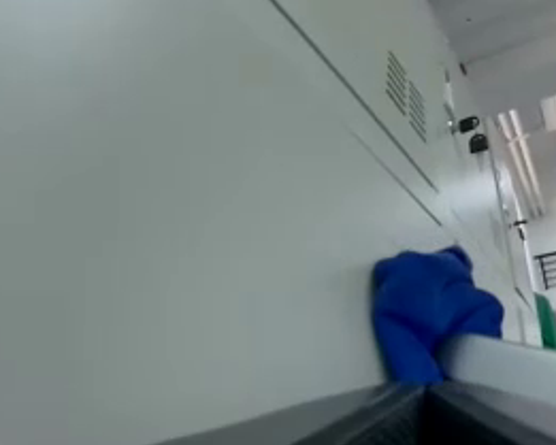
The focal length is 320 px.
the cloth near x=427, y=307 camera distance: 12.4 cm
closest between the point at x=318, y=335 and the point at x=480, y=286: the point at x=318, y=335
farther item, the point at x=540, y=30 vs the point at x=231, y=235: the point at x=540, y=30
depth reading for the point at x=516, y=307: 37.9 cm
